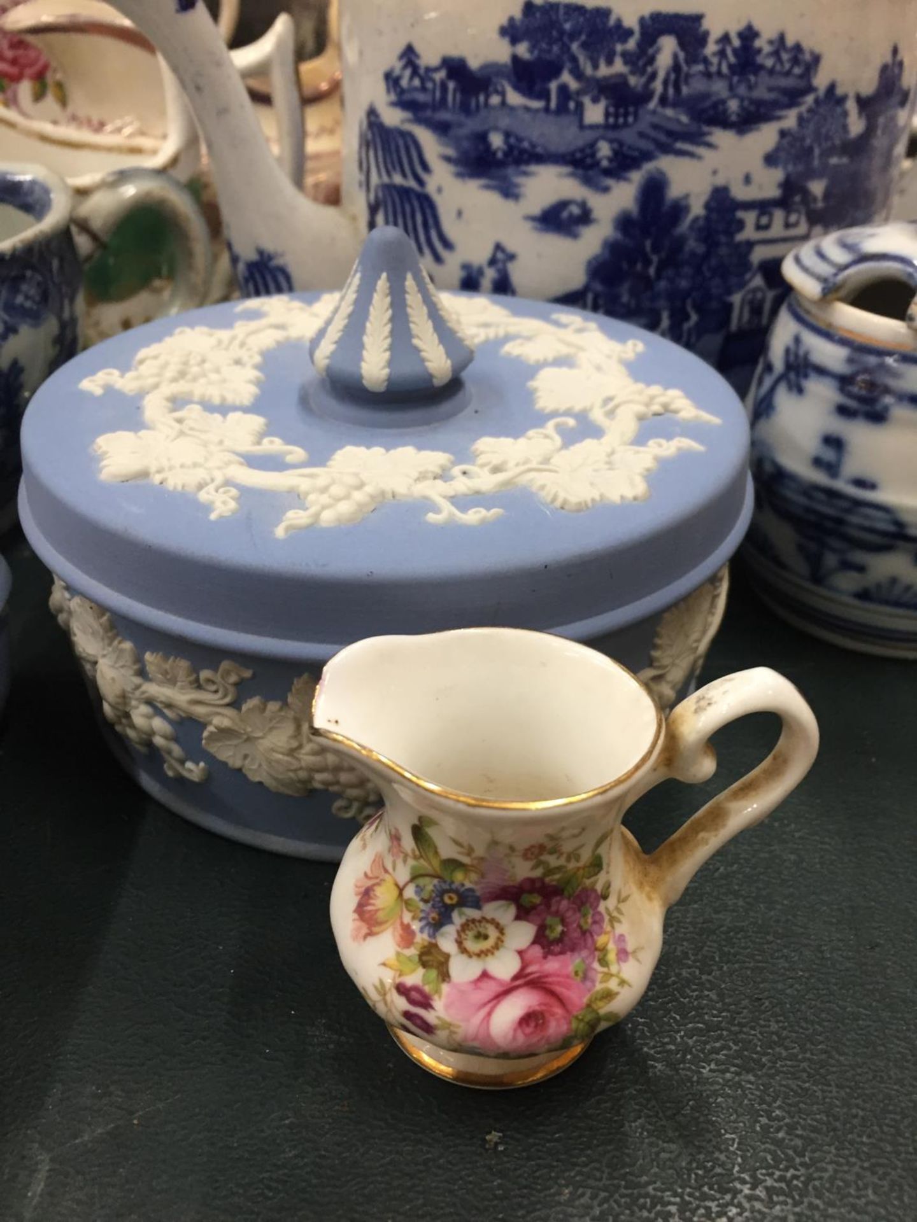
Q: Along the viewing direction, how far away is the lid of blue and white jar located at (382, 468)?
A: Estimated at 27.0 centimeters.
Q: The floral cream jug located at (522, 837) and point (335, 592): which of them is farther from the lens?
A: Point (335, 592) is the farther one.
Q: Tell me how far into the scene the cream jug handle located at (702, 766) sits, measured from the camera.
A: It's about 22.6 centimeters away.
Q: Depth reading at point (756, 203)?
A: It's 33.7 centimeters away.
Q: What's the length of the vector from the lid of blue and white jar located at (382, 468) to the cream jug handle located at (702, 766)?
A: Straight line: 7.7 centimeters.
